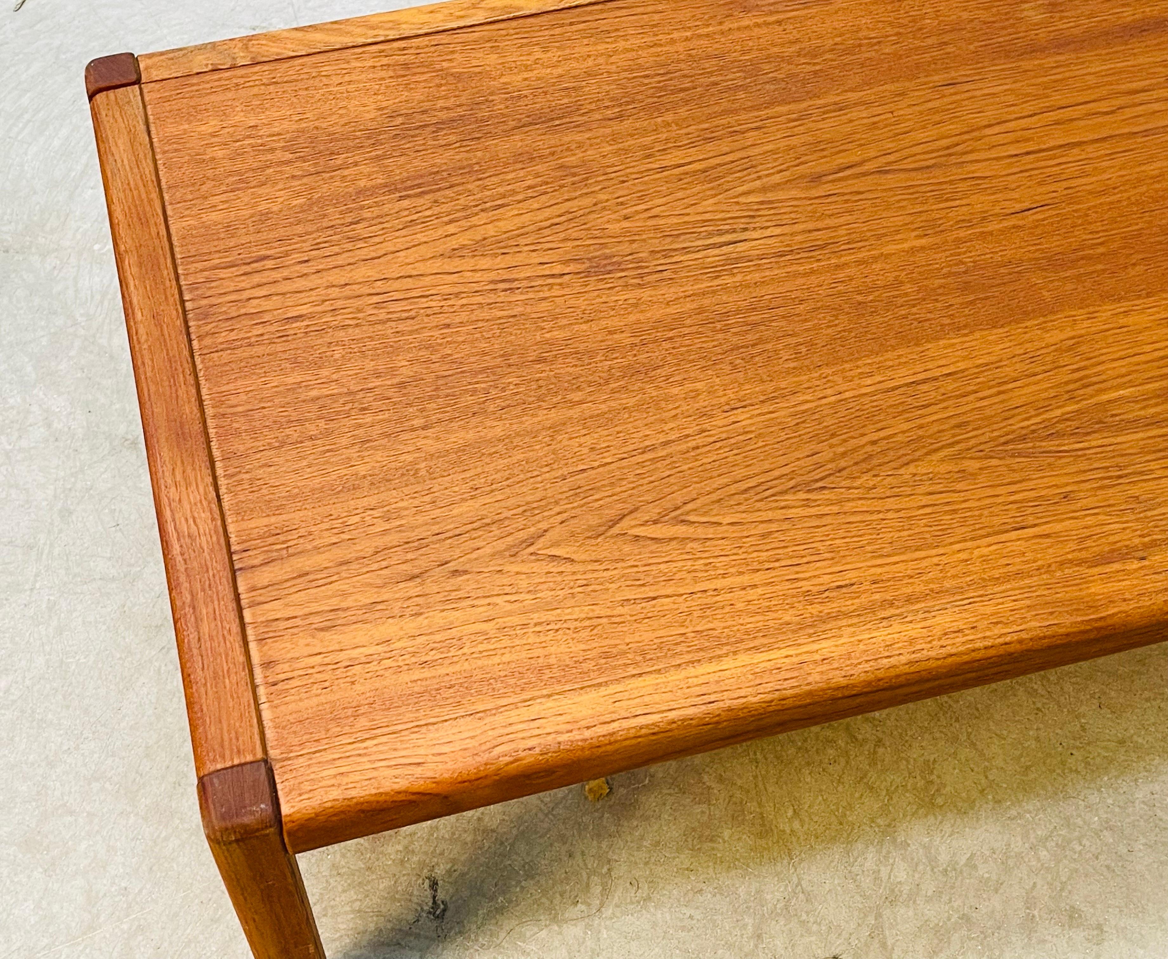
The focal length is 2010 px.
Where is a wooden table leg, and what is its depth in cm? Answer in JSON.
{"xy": [257, 862], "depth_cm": 128.4}
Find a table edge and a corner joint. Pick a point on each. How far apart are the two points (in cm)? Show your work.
Table edge: at (174, 440), depth ~ 139.4 cm
Corner joint: at (239, 803), depth ~ 125.4 cm
Offset across the image ~ 23.9 cm
Depth offset = 139.4 - 125.4 = 14.0 cm
Total distance = sqrt(offset across the image**2 + depth offset**2) = sqrt(23.9**2 + 14.0**2) = 27.7 cm
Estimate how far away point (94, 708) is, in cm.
175.4
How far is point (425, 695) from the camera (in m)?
1.294
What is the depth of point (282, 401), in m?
1.415
